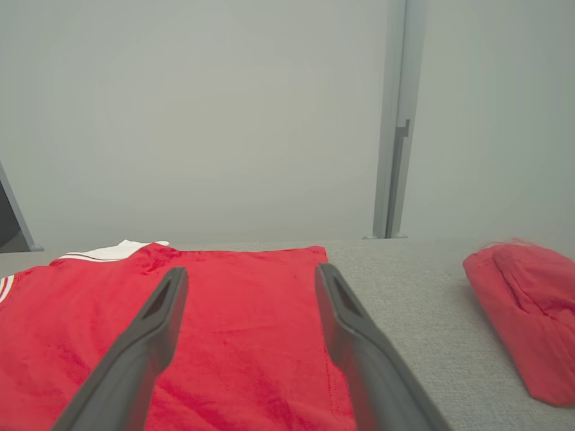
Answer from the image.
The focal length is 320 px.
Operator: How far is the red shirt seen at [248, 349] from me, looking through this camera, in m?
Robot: 0.261 m.
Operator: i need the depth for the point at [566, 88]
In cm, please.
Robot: 67.6 cm.
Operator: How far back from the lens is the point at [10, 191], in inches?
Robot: 30.6 in.
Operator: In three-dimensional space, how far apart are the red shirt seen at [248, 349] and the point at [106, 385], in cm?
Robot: 21.9 cm.
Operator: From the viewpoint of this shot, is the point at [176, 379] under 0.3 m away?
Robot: Yes.
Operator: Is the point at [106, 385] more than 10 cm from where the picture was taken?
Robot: No.
